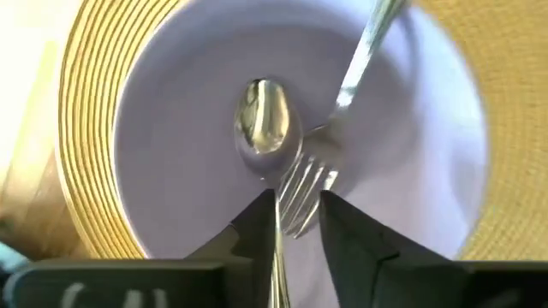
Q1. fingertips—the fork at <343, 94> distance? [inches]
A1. Distance is 2.7 inches.

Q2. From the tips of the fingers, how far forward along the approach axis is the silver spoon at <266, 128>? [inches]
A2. 2.0 inches in the pointing direction.

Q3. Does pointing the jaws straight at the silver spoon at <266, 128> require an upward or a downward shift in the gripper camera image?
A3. Direction: up.

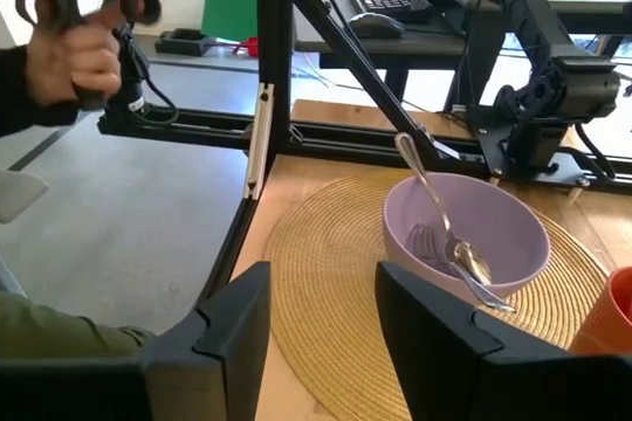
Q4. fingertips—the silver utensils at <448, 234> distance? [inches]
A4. Distance is 13.1 inches.

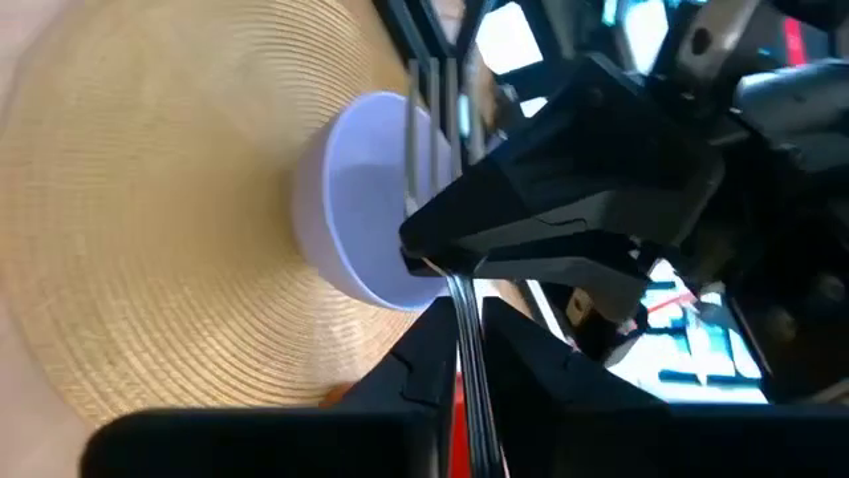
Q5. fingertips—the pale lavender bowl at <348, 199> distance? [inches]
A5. Distance is 9.8 inches.

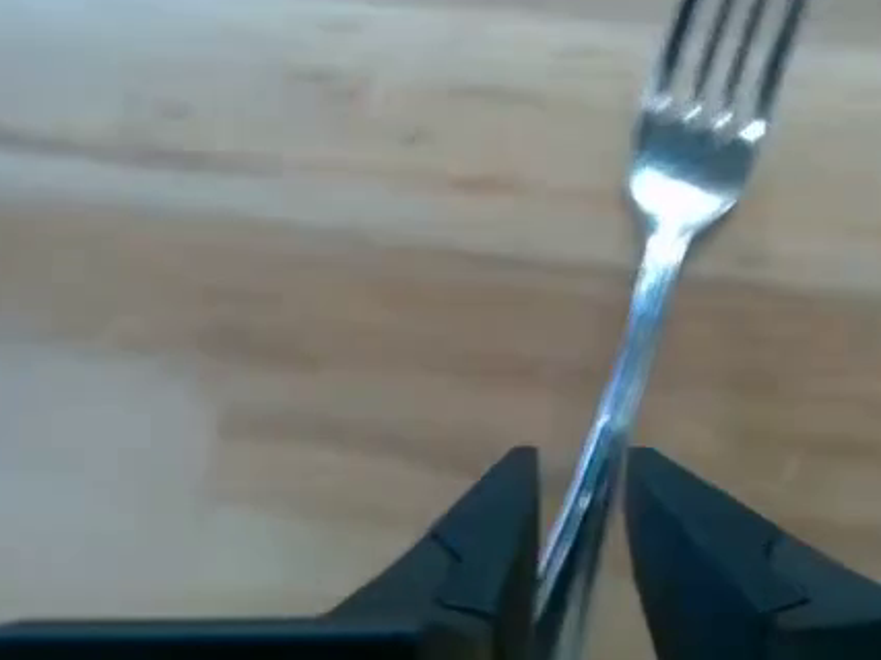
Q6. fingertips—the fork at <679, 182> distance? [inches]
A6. Distance is 2.7 inches.

